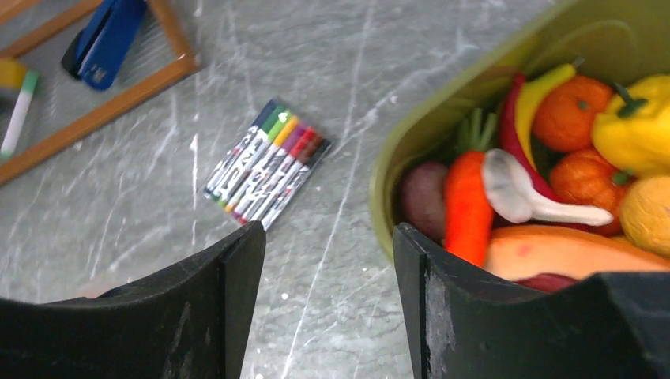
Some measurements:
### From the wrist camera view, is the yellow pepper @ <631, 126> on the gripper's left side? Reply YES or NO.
NO

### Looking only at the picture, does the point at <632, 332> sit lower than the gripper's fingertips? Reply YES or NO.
YES

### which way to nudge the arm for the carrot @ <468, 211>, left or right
right

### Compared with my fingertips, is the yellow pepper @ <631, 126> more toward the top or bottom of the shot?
top

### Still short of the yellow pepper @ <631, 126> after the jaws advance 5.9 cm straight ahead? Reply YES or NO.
YES

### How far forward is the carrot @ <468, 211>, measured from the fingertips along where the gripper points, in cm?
7.0

